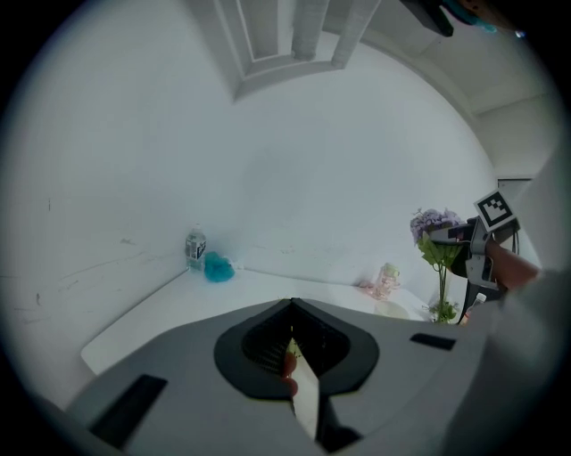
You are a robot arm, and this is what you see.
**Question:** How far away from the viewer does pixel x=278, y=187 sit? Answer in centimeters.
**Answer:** 57.0

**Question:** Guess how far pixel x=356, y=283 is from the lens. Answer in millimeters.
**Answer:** 647

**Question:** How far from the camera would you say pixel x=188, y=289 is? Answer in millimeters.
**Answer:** 364

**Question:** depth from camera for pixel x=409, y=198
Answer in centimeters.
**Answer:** 58.9

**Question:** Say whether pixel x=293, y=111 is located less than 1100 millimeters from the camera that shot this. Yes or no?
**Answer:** yes

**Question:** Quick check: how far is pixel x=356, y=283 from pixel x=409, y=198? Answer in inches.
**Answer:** 22.1

